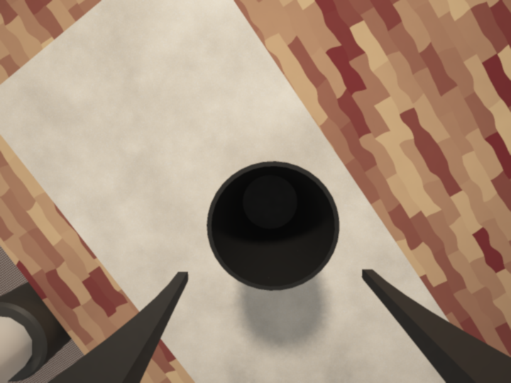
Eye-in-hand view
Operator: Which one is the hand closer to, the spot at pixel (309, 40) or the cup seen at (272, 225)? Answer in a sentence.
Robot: Looking at the spot at pixel (309, 40) and the cup seen at (272, 225), the one closer to the robot's fingers is the cup seen at (272, 225).
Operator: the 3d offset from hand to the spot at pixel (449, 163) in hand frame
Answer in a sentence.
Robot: From the current fingertip position, the spot at pixel (449, 163) is reached by moving 180 millimeters to the right, 48 millimeters up and 144 millimeters forward.
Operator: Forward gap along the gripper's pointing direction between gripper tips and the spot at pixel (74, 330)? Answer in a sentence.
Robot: Moving straight along its axis, the tool tip reaches the level of the spot at pixel (74, 330) after 157 millimeters.
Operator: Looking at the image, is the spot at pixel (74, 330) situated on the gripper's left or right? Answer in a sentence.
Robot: With respect to the fingers, the spot at pixel (74, 330) is located on the left.
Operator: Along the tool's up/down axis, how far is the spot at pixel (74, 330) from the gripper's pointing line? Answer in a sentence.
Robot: Relative to where the jaws point in the wrist view, the spot at pixel (74, 330) is 134 millimeters down.
